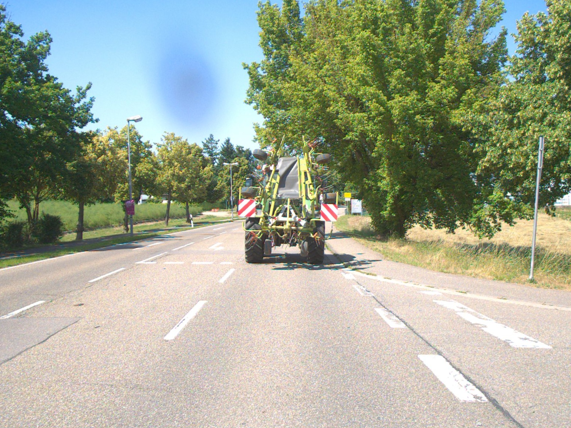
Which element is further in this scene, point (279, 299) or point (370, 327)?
point (279, 299)

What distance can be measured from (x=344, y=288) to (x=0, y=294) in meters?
6.24

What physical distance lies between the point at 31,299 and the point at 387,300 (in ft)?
19.7

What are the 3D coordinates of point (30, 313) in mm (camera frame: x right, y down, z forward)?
(-3732, 1392, 8713)

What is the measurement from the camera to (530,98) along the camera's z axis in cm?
1864

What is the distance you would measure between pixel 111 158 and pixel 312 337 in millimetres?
33109

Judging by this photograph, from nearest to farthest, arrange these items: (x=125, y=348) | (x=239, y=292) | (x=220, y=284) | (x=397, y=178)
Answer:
1. (x=125, y=348)
2. (x=239, y=292)
3. (x=220, y=284)
4. (x=397, y=178)

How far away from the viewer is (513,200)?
78.7 ft

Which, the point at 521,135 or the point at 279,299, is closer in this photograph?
the point at 279,299

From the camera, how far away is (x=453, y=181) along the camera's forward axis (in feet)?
90.0

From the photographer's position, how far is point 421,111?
24.6 meters

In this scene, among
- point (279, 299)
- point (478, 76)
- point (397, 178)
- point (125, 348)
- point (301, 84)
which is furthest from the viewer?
point (301, 84)

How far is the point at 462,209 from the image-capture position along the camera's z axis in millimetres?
25872

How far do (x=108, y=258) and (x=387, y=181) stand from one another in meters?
12.9

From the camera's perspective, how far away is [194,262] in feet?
55.5

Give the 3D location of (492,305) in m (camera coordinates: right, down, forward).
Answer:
(3.58, 1.50, 10.14)

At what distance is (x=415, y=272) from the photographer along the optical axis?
14180 mm

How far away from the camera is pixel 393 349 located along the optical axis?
20.9 feet

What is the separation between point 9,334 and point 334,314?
4.26 meters

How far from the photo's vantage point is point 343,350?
6319 mm

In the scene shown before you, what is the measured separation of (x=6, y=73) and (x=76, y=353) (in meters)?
22.9

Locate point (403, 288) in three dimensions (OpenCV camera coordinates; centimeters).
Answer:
(237, 143, 1180)

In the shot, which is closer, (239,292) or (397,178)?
(239,292)
